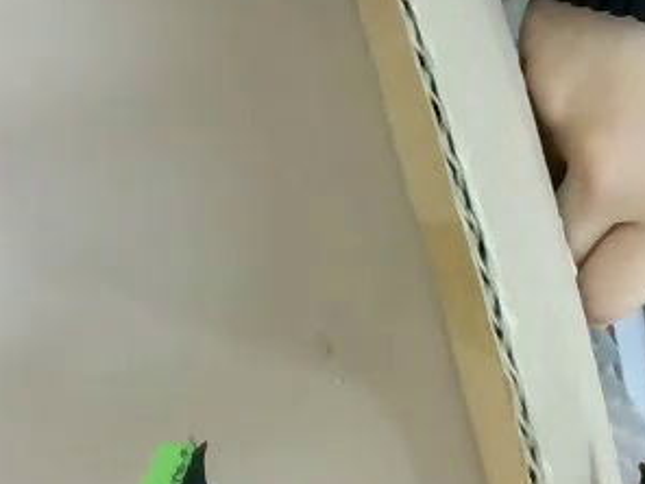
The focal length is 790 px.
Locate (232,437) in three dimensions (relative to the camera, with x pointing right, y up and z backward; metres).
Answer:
(-0.034, -0.072, -0.285)

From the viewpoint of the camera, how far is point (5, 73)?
0.264 meters

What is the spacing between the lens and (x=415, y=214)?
0.303 metres

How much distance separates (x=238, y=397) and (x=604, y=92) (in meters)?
0.172

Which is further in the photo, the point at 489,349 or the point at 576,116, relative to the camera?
the point at 489,349

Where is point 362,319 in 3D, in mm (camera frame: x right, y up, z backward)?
(15, -29, -298)

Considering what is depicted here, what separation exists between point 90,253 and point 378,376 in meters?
0.117

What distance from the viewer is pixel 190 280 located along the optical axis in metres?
0.282

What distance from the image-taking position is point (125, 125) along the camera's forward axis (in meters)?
0.276

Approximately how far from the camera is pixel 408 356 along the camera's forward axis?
303 mm

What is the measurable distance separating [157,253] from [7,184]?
0.060 meters

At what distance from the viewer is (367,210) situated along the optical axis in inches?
11.74

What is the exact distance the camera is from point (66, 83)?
0.270 m

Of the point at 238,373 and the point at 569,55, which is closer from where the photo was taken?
the point at 569,55

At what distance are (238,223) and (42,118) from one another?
0.081 m

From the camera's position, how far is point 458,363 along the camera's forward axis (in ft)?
1.007

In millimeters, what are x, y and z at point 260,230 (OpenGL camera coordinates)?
(-23, 4, -288)

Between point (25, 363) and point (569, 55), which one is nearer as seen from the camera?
point (569, 55)

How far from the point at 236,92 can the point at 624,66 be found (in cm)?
15.0

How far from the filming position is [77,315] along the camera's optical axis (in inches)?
10.70

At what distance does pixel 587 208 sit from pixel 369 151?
11.4 cm
